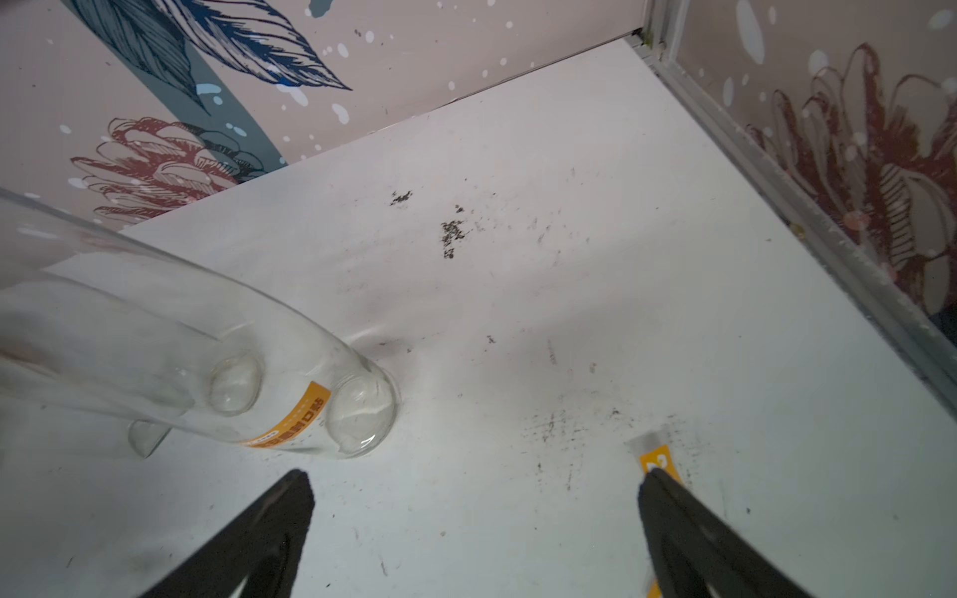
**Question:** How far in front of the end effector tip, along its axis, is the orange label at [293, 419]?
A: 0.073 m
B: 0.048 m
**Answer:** A

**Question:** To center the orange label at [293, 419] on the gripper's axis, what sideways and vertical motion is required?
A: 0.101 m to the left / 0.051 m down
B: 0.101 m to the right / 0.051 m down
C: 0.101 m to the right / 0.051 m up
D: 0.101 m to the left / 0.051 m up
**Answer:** A

